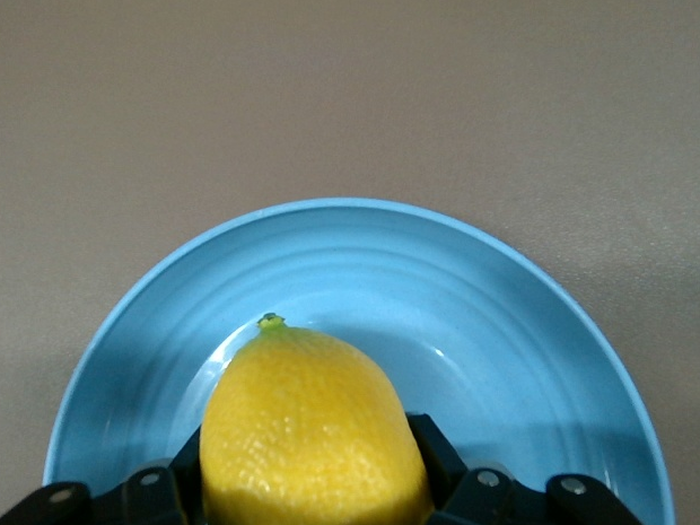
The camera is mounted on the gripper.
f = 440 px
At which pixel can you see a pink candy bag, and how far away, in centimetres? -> can't see any pink candy bag
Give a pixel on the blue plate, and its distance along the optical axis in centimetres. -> (x=439, y=286), 15 cm
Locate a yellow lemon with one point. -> (x=308, y=428)
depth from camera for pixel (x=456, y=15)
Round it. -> 17 cm
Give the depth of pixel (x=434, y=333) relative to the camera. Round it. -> 15 cm
